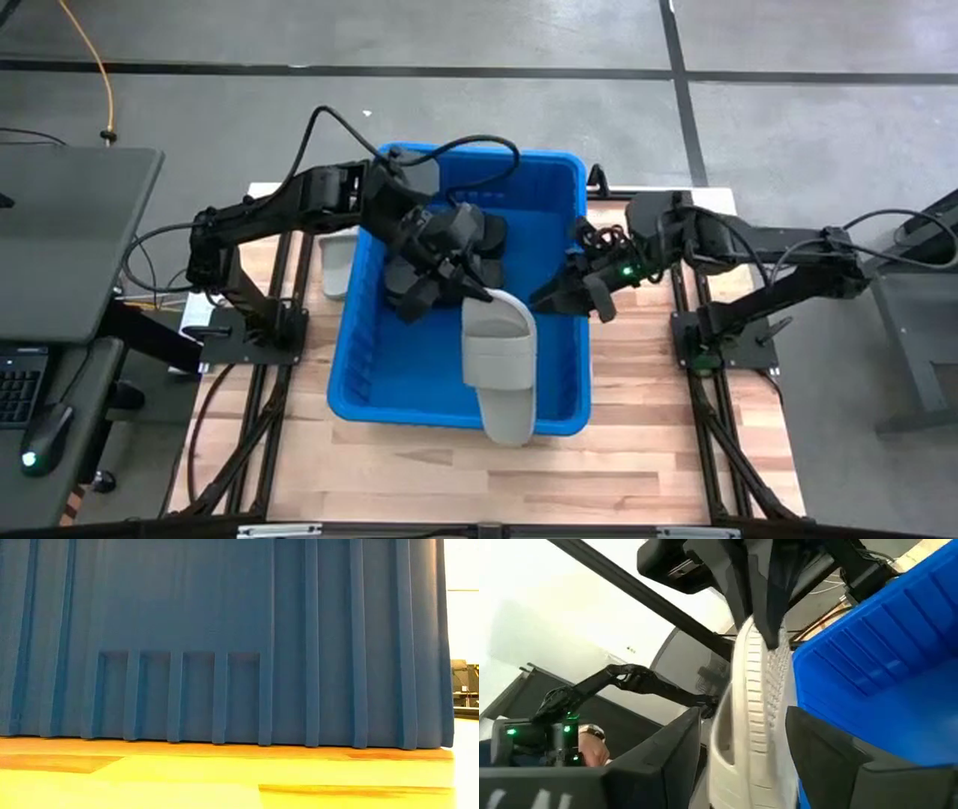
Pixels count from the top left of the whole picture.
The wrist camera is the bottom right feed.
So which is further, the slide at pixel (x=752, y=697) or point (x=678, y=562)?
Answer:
point (x=678, y=562)
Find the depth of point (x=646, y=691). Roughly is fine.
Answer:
about 0.8 m
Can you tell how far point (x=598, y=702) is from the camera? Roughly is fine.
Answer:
about 2.1 m
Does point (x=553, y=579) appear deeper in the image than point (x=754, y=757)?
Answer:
yes
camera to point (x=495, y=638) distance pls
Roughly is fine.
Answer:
about 2.6 m
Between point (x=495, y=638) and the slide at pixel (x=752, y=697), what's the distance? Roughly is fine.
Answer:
about 3.5 m
